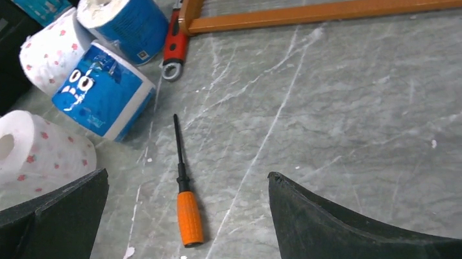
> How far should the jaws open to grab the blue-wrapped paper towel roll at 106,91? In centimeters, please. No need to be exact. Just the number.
10
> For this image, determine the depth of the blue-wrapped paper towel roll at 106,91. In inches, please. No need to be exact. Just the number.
14
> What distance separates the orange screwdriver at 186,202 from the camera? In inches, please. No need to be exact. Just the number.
13
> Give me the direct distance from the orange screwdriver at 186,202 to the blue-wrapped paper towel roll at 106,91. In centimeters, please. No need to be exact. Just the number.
17
